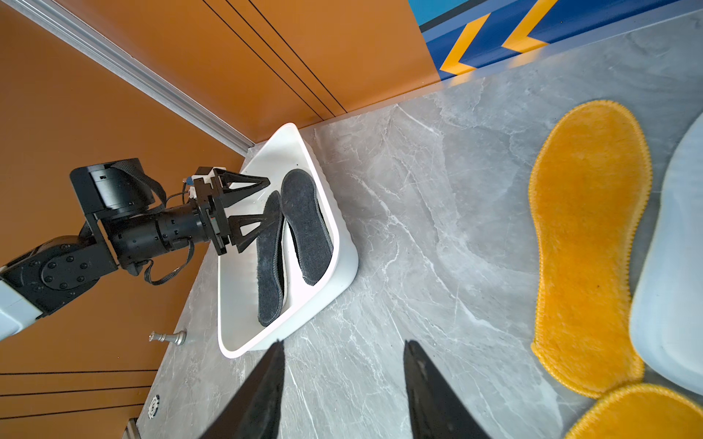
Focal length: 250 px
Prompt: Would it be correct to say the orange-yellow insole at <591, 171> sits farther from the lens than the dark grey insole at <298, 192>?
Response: No.

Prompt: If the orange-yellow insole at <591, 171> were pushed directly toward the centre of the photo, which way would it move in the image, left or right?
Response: Left.

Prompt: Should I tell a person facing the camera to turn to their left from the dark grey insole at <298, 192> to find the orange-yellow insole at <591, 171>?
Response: Yes.

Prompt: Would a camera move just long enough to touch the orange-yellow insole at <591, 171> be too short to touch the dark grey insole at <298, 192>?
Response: Yes.

